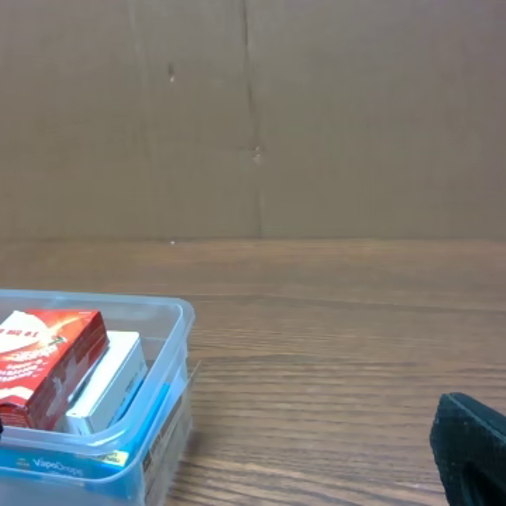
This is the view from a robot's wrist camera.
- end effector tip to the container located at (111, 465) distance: 14.7 cm
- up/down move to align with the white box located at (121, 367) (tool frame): down: 12.3 cm
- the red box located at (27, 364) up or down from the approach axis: down
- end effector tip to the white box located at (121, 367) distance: 21.8 cm
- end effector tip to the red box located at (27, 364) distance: 20.1 cm
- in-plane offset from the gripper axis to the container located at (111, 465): left: 4.7 cm, then down: 11.2 cm
